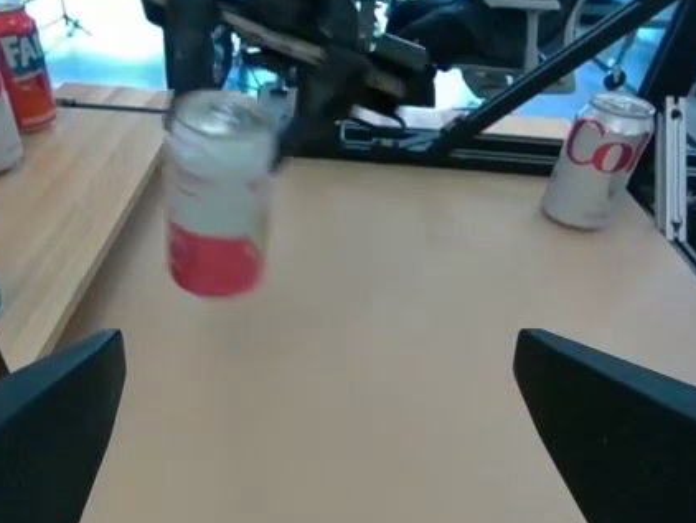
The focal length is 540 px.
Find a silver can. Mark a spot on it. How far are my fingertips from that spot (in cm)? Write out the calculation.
Where the fingertips would meet: at (321, 353), depth ≈ 11.0 cm
Silver can: at (614, 126), depth ≈ 46.8 cm
Forward = object depth - fingertip depth = 46.8 - 11.0 = 35.8 cm
Right of the fingertips ≈ 29.3 cm
Down from the fingertips ≈ -13.8 cm
Straight-line distance = sqrt(forward^2 + right^2 + down^2) = sqrt(35.8^2 + 29.3^2 + (-13.8)^2) = 48.3 cm
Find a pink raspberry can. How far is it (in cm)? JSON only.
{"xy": [221, 142], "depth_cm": 25.3}
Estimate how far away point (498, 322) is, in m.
0.434
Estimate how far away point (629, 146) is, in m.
0.473
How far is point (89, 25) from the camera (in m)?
3.557
